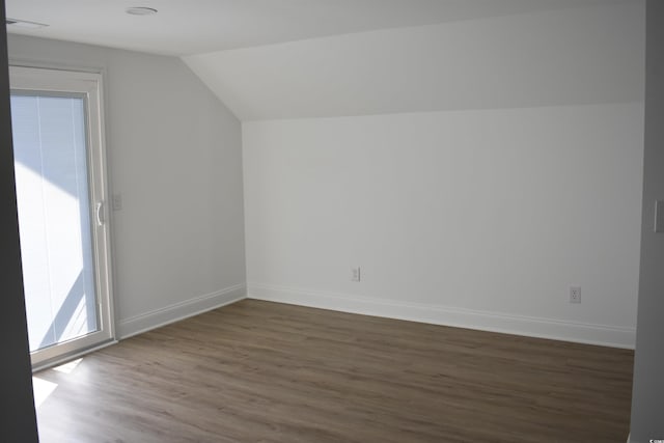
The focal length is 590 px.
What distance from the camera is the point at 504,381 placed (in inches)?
148

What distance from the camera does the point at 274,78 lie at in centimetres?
500

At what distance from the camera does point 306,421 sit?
3270 mm

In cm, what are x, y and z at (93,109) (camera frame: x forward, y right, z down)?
(439, -176, -83)

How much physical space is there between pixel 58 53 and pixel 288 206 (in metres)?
2.38

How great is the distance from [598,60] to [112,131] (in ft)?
11.5

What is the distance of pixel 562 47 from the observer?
3.82 meters

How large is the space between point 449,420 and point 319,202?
2698 mm

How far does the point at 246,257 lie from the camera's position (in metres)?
5.98

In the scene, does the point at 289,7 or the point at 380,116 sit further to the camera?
the point at 380,116

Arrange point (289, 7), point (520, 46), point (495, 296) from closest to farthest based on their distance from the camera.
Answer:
point (289, 7) < point (520, 46) < point (495, 296)

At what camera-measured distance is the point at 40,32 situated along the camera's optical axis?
3.85 meters

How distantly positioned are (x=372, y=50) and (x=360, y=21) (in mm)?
594

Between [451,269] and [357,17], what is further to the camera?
[451,269]

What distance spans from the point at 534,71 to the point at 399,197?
1542 millimetres

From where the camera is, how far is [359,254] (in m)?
5.36

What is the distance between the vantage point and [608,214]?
4.31 meters

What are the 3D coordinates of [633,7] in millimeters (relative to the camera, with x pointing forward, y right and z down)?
(3426, 1739, -1233)

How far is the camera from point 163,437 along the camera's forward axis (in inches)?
122

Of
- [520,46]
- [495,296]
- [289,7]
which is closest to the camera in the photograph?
[289,7]

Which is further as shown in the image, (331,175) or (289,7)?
(331,175)

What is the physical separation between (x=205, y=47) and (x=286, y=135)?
1.27 m

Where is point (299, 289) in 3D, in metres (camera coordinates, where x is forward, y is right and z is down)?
(5.68, -0.31, 0.66)
